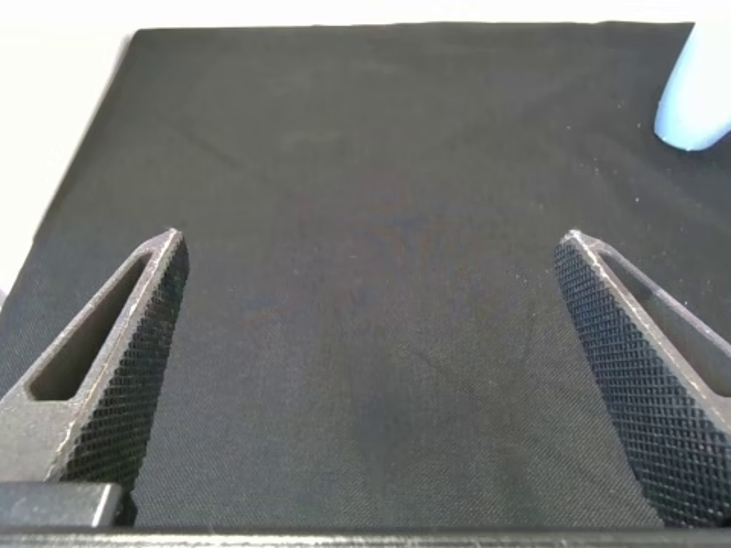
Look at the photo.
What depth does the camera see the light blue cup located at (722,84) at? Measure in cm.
About 41.8cm.
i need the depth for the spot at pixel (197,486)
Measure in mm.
About 287mm.
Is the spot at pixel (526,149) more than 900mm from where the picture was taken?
Nope.
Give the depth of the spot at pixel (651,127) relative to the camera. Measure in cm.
About 50.5cm.
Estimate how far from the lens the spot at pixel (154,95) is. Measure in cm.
About 51.2cm.
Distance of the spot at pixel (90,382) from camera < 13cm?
Yep.
